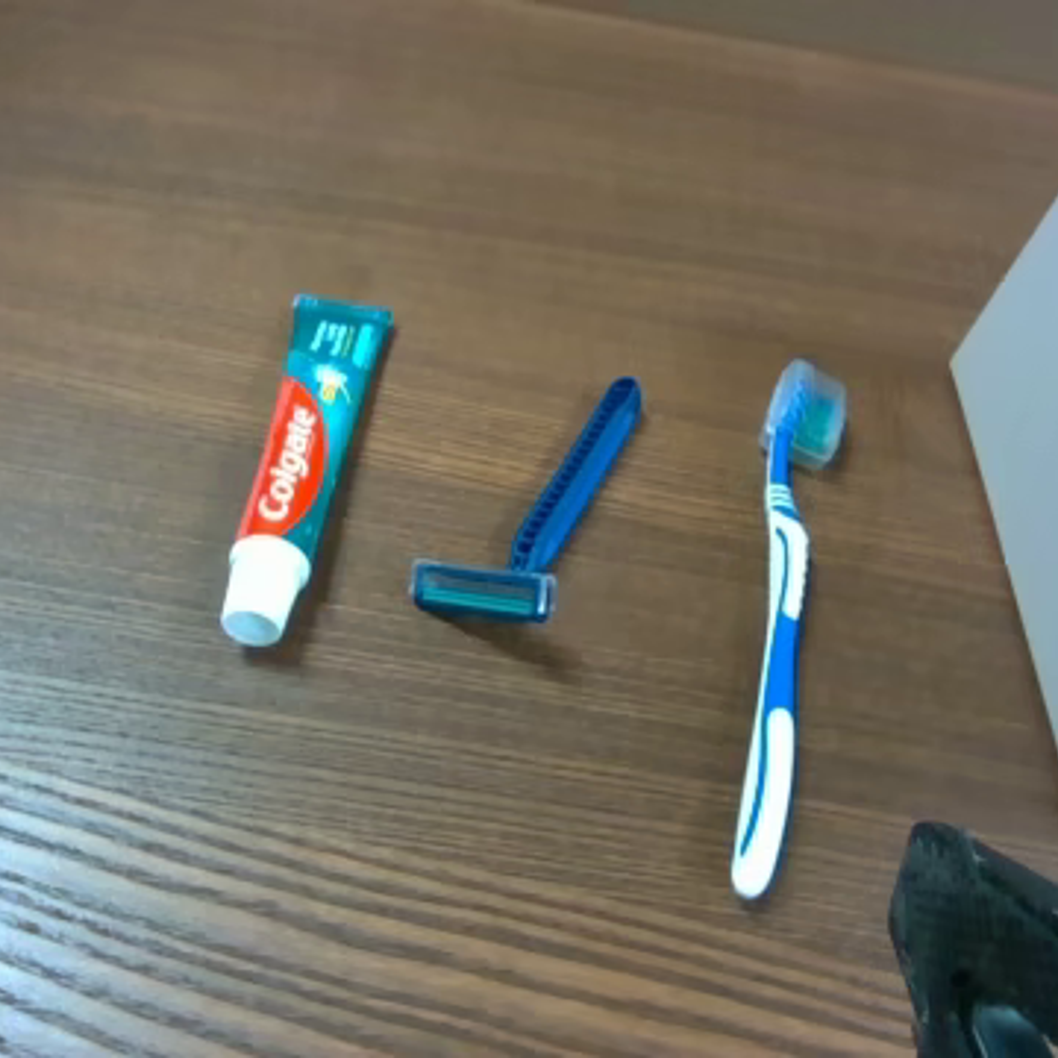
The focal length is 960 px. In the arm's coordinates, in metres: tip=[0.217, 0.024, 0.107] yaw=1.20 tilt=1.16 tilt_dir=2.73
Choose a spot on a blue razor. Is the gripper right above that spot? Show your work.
Blue razor: pixel (509, 592)
Going straight down, the gripper lands: below the image
Gap right in the image ≈ 0.028 m
Gap up in the image ≈ 0.118 m
Image right, in the arm's axes = (cos(yaw), sin(yaw)) = (cos(1.20), sin(1.20)) = (0.362, 0.932)
Image up, in the arm's axes = (-sin(yaw), cos(yaw)) = (-0.932, 0.362)
Move = gap right · image right + gap up · image up = 0.028 · (0.362, 0.932) + 0.118 · (-0.932, 0.362) = (-0.100, 0.069) m
Target = tip + move = (0.217, 0.024) + (-0.100, 0.069) = (0.117, 0.093) m
Distance to move = √((-0.100)² + 0.069²) = 0.121 m
Lined up (within 0.02 m)? 0.121 ≥ 0.02, so no
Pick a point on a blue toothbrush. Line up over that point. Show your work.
Blue toothbrush: pixel (803, 430)
Going straight down, the gripper lands: below the image
Gap right in the image ≈ 0.128 m
Gap up in the image ≈ 0.192 m
Image right, in the arm's axes = (cos(yaw), sin(yaw)) = (cos(1.20), sin(1.20)) = (0.362, 0.932)
Image up, in the arm's axes = (-sin(yaw), cos(yaw)) = (-0.932, 0.362)
Move = gap right · image right + gap up · image up = 0.128 · (0.362, 0.932) + 0.192 · (-0.932, 0.362) = (-0.133, 0.189) m
Target = tip + move = (0.217, 0.024) + (-0.133, 0.189) = (0.084, 0.213) m
Distance to move = √((-0.133)² + 0.189²) = 0.231 m
Lined up before moving (within 0.02 m)? 0.231 ≥ 0.02, so no
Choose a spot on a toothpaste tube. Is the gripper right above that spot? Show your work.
Toothpaste tube: pixel (339, 333)
Going straight down, the gripper lands: below the image
Gap right in the image ≈ -0.026 m
Gap up in the image ≈ 0.223 m
Image right, in the arm's axes = (cos(yaw), sin(yaw)) = (cos(1.20), sin(1.20)) = (0.362, 0.932)
Image up, in the arm's axes = (-sin(yaw), cos(yaw)) = (-0.932, 0.362)
Move = gap right · image right + gap up · image up = -0.026 · (0.362, 0.932) + 0.223 · (-0.932, 0.362) = (-0.217, 0.056) m
Target = tip + move = (0.217, 0.024) + (-0.217, 0.056) = (0.000, 0.080) m
Distance to move = √((-0.217)² + 0.056²) = 0.224 m
Lined up (within 0.02 m)? 0.224 ≥ 0.02, so no
